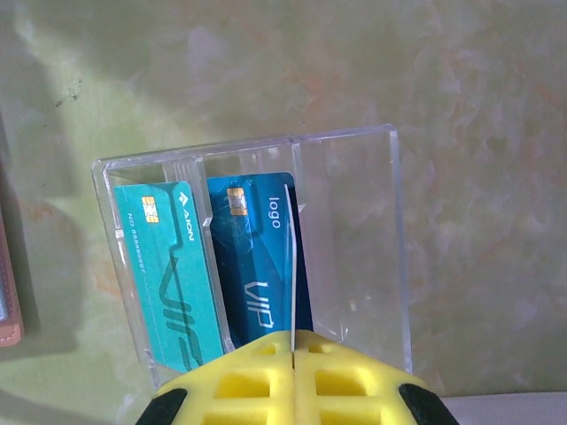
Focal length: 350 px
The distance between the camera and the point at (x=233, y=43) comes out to 16.0 cm.
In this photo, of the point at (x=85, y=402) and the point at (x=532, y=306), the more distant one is the point at (x=532, y=306).
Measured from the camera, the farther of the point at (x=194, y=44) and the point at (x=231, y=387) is the point at (x=194, y=44).
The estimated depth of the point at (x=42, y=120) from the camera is 15.0 cm.
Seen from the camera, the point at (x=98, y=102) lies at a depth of 15.4 cm.
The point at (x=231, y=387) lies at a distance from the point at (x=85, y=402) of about 15.3 cm.
